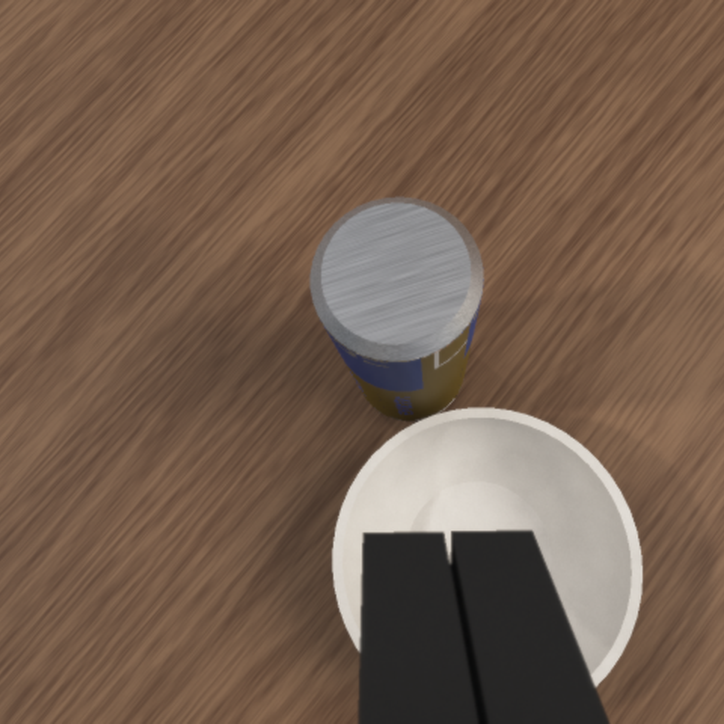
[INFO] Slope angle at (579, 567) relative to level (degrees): 49 degrees
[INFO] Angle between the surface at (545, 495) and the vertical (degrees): 44 degrees
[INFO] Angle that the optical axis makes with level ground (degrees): 75 degrees
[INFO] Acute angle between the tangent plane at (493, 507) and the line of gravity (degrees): 90 degrees
